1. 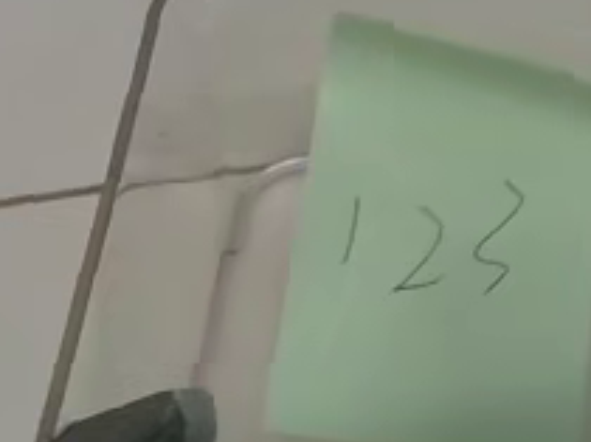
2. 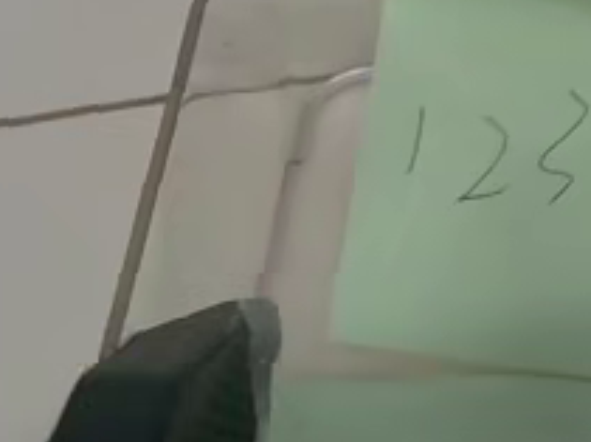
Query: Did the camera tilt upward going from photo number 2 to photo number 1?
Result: yes
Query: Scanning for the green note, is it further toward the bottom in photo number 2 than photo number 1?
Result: no
